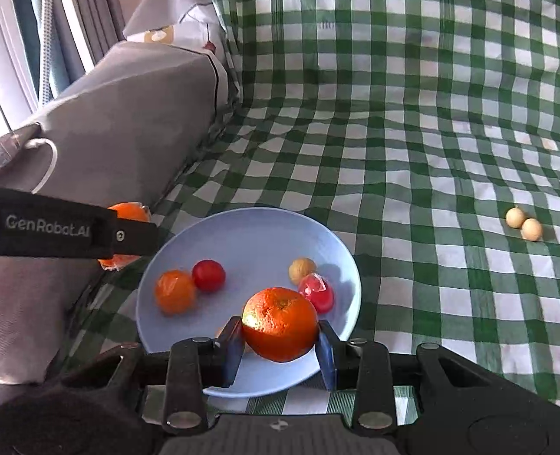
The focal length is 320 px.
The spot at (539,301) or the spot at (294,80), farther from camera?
the spot at (294,80)
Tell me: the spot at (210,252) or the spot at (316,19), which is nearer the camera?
the spot at (210,252)
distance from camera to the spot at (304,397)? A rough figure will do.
0.22 meters
